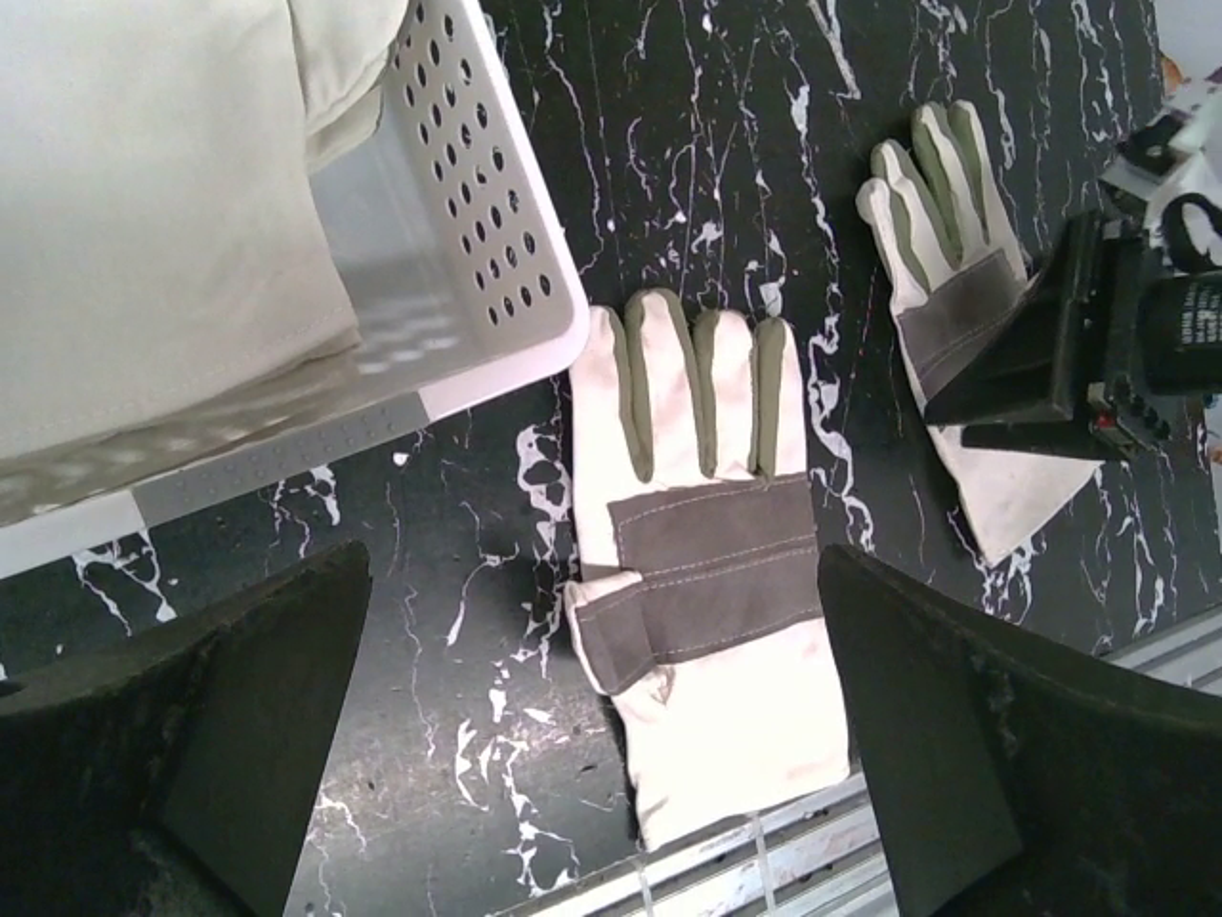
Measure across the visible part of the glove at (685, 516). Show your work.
Real size ≈ 25.0 cm
Edges: (656, 292), (725, 816)
Size in pixels = √((725 - 656)² + (816 - 292)²) = 529 px
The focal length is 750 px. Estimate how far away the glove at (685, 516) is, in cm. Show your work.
Depth = focal length × real size / size in pixels = 750 × 25.0 / 529 = 35.4 cm
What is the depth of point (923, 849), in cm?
10.2
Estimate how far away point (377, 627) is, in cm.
29.6
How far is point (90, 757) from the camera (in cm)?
6.9
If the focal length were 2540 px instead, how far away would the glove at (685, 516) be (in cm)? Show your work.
Depth = focal length × real size / size in pixels = 2540 × 25.0 / 529 = 120.0 cm
